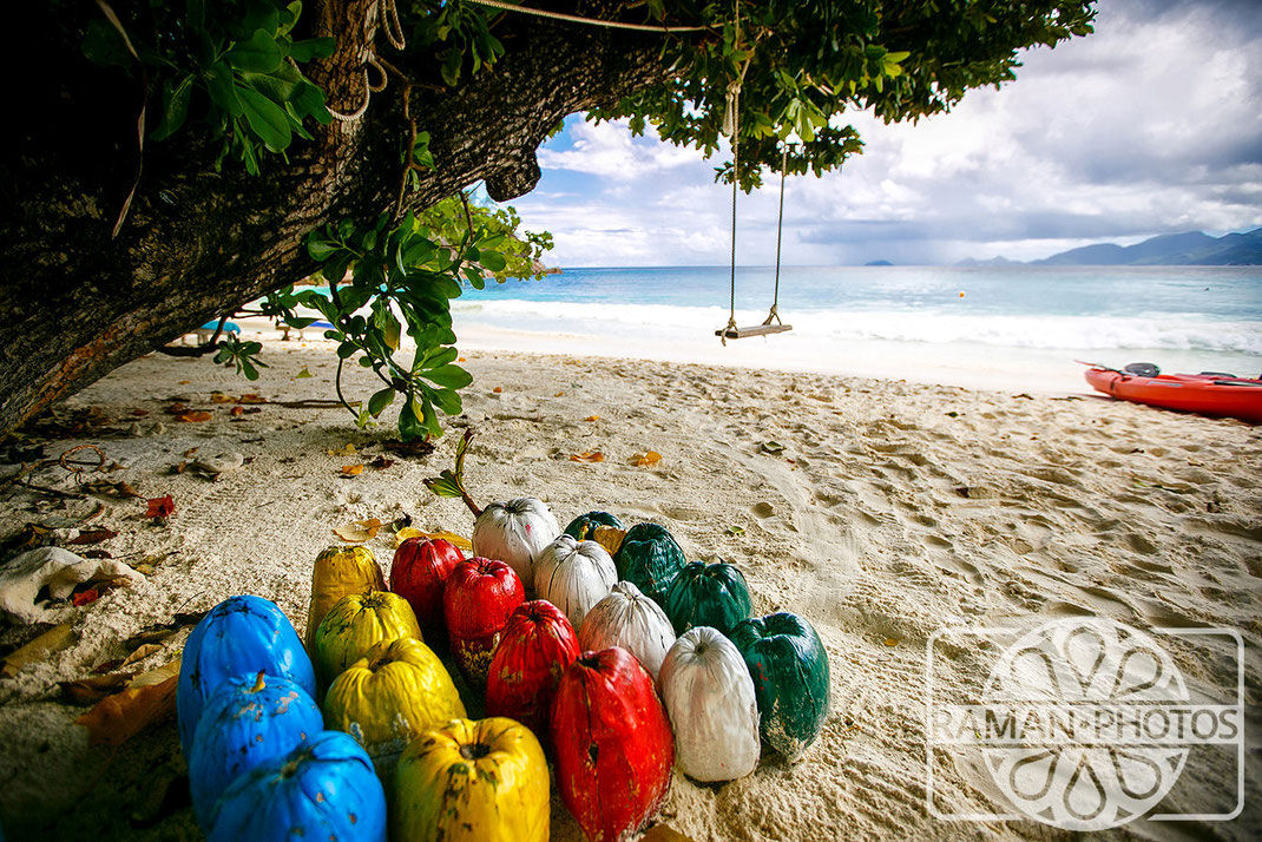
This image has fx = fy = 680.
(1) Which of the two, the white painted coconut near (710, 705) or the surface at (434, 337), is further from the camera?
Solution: The surface at (434, 337).
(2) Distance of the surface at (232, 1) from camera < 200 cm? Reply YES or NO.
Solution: YES.
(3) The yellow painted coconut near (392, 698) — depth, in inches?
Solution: 40.4 in.
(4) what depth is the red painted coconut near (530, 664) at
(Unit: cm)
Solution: 111.0 cm.
